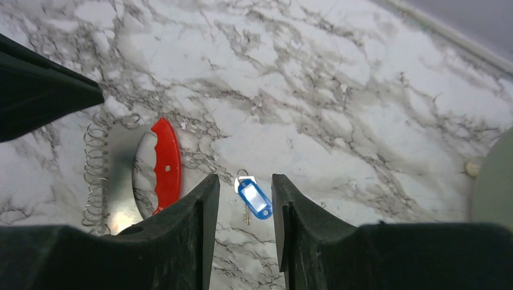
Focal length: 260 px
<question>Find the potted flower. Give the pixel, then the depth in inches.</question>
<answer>I can't find the potted flower in this picture.</answer>
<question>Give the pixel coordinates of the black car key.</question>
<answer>I don't see a black car key.</answer>
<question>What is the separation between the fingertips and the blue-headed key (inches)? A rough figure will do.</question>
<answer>6 in</answer>
